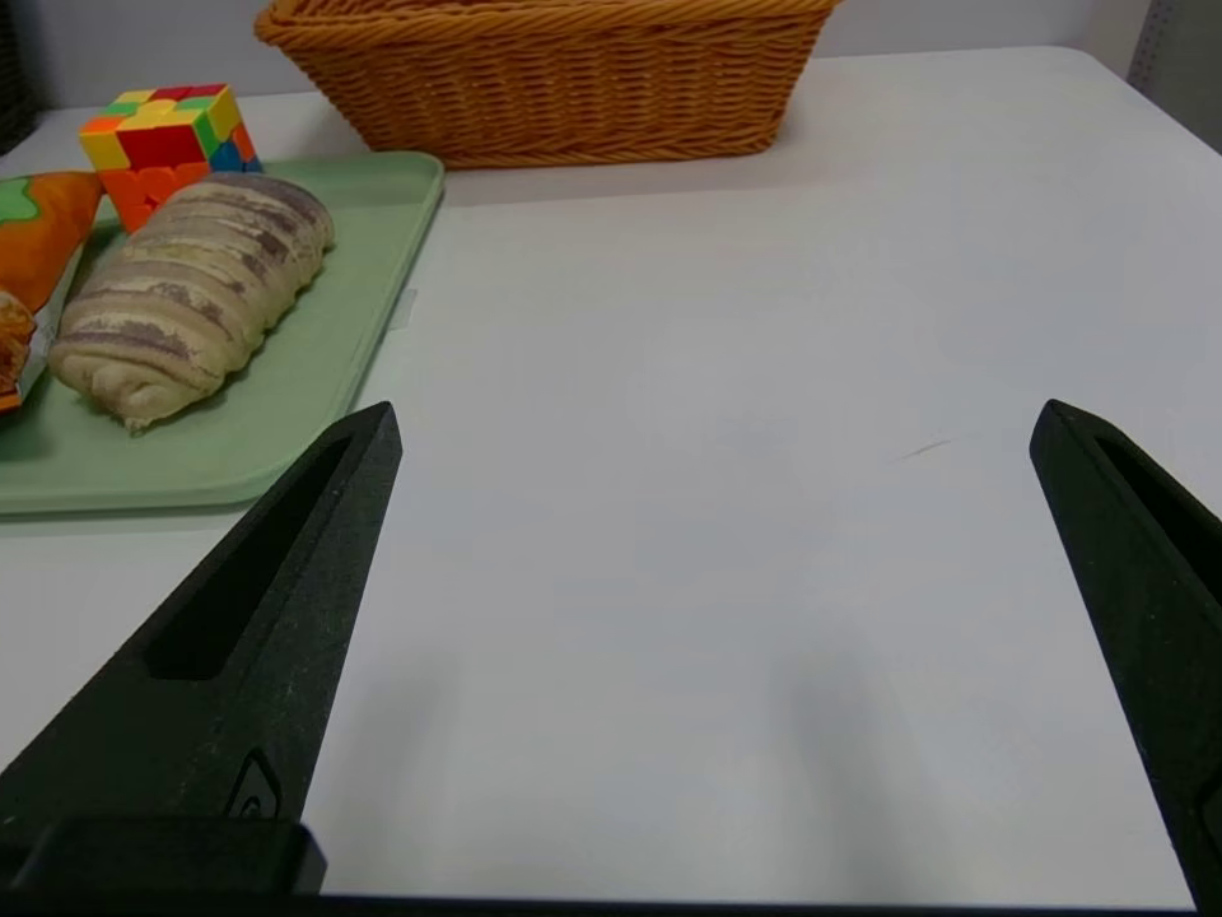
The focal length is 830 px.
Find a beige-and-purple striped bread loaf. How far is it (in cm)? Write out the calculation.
Pixel: (180, 303)
Opposite edges: (127, 240), (258, 345)
Size in pixels = sqrt((258 - 127)**2 + (345 - 240)**2) = 168 px
Real size ~ 6.5 cm
Distance = focal length * real size / size in pixels = 830 * 6.5 / 168 = 32.1 cm
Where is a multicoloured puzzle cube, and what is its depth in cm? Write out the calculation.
Pixel: (168, 135)
Opposite edges: (100, 176), (237, 109)
Size in pixels = sqrt((237 - 100)**2 + (176 - 109)**2) = 153 px
Real size ~ 7.2 cm
Distance = focal length * real size / size in pixels = 830 * 7.2 / 153 = 39.1 cm
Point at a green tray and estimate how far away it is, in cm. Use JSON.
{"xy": [60, 462], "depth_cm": 28.9}
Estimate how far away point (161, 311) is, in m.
0.290
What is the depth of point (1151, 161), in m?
0.417
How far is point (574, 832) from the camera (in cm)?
18.4
